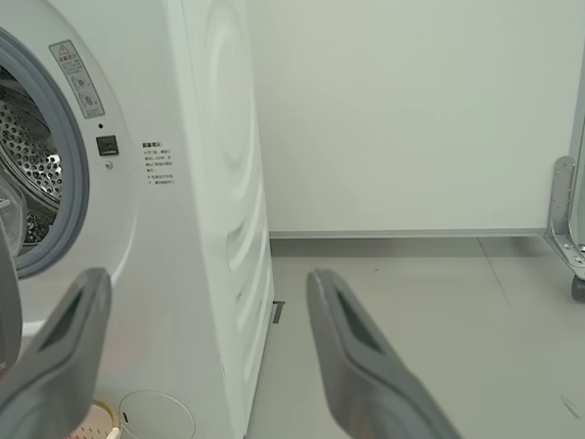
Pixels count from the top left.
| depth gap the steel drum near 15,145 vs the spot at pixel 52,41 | 3.4in |
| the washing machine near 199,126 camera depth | 20.7in |
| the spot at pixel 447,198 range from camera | 43.1in |
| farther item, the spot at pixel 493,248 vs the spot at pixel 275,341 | The spot at pixel 493,248 |
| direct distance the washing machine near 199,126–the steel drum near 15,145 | 8.8in |
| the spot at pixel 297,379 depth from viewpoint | 32.6in |
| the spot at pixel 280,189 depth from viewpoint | 43.8in |
